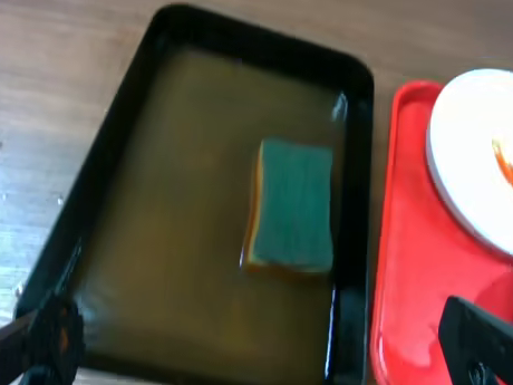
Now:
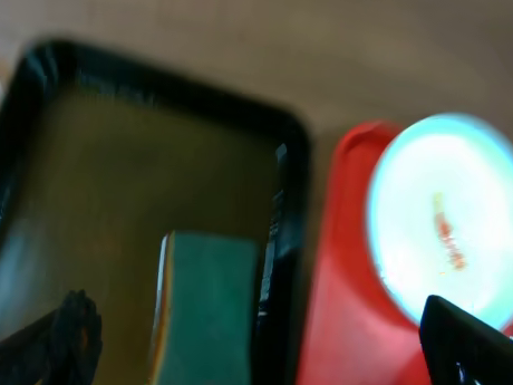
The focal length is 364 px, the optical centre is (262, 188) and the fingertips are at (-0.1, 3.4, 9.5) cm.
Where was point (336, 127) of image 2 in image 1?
[390, 88]
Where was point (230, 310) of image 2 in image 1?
[312, 198]
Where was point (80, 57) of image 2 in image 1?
[191, 22]
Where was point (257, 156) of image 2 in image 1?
[325, 102]
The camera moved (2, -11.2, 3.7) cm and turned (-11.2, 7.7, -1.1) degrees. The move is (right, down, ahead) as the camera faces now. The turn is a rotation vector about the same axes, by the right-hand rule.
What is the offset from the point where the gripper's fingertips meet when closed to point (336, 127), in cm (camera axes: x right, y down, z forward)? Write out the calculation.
Same point in image 1: (390, 88)
Lens distortion: small
Corrected for the turn = (390, 88) rotated by (11.2, -7.7, 1.1) degrees = (347, 14)
Disparity in y = 14 - 127 = -113 px
Pixels from centre = 14 - 188 = -174 px
Depth = (focal length * move down - pixels from centre * move ahead) / disparity = (364 * (-11.2) - (-174) * 3.7) / (-113) = (-4076.8 - (-643.8)) / (-113) = -3433 / (-113) = 30.4 cm
Right of the camera = (x - centre x) * depth / focal length = (336 - 262) * 30.4 / 364 = 6.2 cm
Down from the camera = (y - centre y) * depth / focal length = (127 - 188) * 30.4 / 364 = -5.1 cm
From the fingertips = (right, down, depth) - fingertips = (6.2, -5.1, 30.4) - (-0.1, 3.4, 9.5) = (6.3, -8.5, 20.9) cm
Would the fingertips close on that exact spot? no
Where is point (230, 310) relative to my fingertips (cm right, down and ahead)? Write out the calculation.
Same point in image 1: (312, 198)
Lens distortion: small
Corrected for the turn = (312, 198) rotated by (11.2, -7.7, 1.1) degrees = (263, 127)
Disparity in y = 127 - 310 = -183 px
Pixels from centre = 127 - 188 = -61 px
Depth = (focal length * move down - pixels from centre * move ahead) / disparity = (364 * (-11.2) - (-61) * 3.7) / (-183) = (-4076.8 - (-225.7)) / (-183) = -3851.1 / (-183) = 21.0 cm
Right of the camera = (x - centre x) * depth / focal length = (230 - 262) * 21.0 / 364 = -1.8 cm
Down from the camera = (y - centre y) * depth / focal length = (310 - 188) * 21.0 / 364 = 7.0 cm
From the fingertips = (right, down, depth) - fingertips = (-1.8, 7.0, 21.0) - (-0.1, 3.4, 9.5) = (-1.7, 3.6, 11.5) cm
Would the fingertips close on that exact spot? no
